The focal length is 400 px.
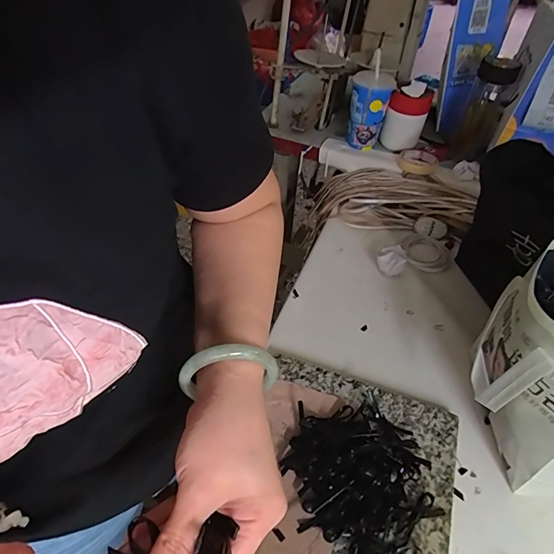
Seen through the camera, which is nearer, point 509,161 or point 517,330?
point 517,330

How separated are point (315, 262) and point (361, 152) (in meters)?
0.34

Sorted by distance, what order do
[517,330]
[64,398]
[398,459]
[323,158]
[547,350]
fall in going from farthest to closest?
[323,158], [398,459], [517,330], [547,350], [64,398]

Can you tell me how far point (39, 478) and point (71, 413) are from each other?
84mm

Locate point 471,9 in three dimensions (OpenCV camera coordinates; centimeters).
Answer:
(44.0, -60.5, 91.2)

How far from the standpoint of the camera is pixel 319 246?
2.786 feet

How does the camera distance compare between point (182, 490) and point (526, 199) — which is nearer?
point (182, 490)

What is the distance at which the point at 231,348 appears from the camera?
0.874 feet

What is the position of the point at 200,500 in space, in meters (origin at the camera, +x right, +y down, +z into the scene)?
(-0.042, 0.123, 0.222)

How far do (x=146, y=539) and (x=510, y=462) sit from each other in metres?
0.46

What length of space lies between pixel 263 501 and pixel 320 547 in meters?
0.29

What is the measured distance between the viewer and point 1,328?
0.18 m

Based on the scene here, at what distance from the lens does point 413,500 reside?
486 millimetres

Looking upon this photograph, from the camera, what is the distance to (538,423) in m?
0.44

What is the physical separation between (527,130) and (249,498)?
2.834ft

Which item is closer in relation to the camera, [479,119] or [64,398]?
[64,398]

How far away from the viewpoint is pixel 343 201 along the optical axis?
0.93 m

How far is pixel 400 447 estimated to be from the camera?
0.52m

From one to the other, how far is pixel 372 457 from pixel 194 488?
1.031 feet

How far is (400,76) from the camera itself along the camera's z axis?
1037 millimetres

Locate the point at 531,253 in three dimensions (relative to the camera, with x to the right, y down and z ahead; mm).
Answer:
(379, -35, 601)

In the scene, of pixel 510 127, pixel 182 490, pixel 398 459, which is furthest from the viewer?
pixel 510 127

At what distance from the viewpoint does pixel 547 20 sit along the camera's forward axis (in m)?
0.78
